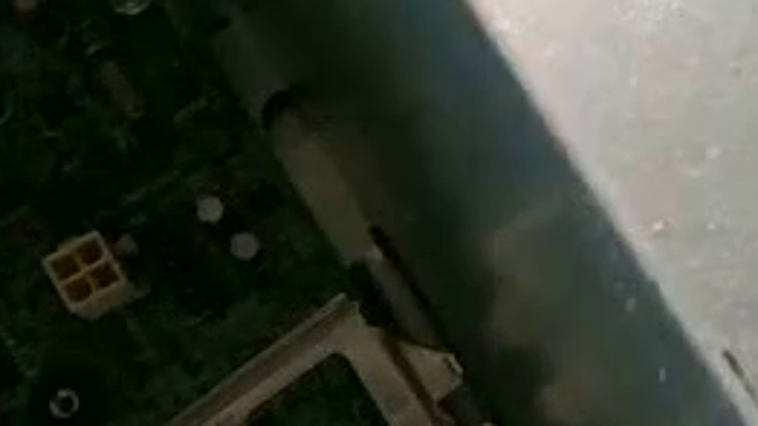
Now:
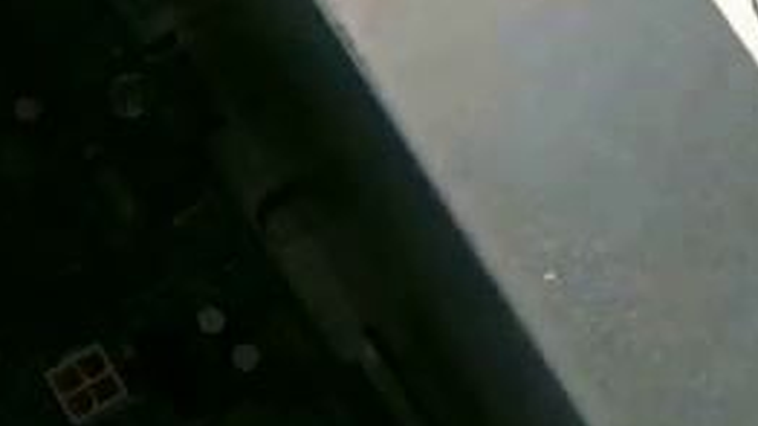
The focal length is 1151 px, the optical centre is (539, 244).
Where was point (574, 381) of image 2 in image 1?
[492, 14]
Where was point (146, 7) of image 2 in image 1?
out of view
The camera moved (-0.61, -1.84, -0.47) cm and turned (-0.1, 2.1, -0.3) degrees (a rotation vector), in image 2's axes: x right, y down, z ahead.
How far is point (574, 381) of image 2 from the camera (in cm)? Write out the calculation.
In image 1: (492, 14)
Lens distortion: small
Corrected for the turn = (492, 14) rotated by (0.1, -2.1, 0.3) degrees = (451, 11)
Disparity in y = 11 - 381 = -370 px
Pixels from centre = 11 - 244 = -233 px
Depth = (focal length × move down - pixels from centre × move ahead) / disparity = (1151 × (-1.84) - (-233) × (-0.47)) / (-370) = (-2117.84 - 109.51) / (-370) = -2227.35 / (-370) = 6.0 cm
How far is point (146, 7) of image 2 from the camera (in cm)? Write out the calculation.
In image 1: out of view, so can't triangulate
Depth by eye ≈ 20.7 cm
